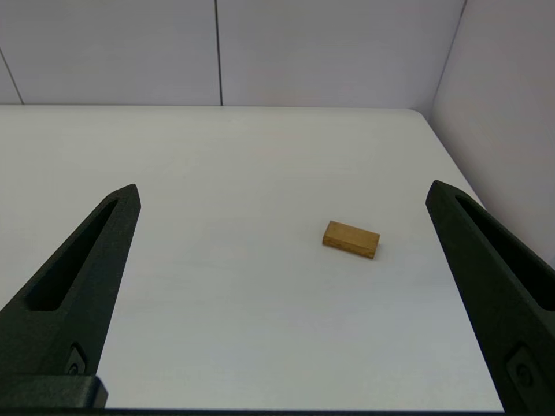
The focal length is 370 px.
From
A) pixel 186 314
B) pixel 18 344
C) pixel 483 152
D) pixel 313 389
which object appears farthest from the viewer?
pixel 483 152

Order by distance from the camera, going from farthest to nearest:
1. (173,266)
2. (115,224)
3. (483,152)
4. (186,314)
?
(483,152), (173,266), (186,314), (115,224)

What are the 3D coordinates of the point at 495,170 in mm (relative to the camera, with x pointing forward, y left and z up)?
(519, -288, 50)

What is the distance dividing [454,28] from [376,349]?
0.551 metres

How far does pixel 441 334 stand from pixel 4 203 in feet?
1.783

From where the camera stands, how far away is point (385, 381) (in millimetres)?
311

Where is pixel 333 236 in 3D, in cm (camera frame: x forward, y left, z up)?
(42.6, -6.2, -3.2)

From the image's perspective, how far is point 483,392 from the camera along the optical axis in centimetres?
30.8

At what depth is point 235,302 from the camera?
367 mm

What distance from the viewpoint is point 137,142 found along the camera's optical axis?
0.603 m

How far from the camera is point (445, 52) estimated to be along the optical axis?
0.656m

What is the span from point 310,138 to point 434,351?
0.388 m

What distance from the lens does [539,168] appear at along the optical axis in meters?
0.437

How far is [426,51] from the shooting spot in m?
0.654

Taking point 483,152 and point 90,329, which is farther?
point 483,152

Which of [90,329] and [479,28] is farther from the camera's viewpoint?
[479,28]

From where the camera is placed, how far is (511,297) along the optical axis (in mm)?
88

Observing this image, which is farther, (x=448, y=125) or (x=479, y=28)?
(x=448, y=125)

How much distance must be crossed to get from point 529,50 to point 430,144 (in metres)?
0.188

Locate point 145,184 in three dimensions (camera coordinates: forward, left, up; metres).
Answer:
(0.516, 0.188, 0.034)

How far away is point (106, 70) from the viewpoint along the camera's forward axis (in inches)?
25.77

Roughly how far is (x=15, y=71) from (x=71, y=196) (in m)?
0.350

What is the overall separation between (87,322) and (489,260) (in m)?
0.097
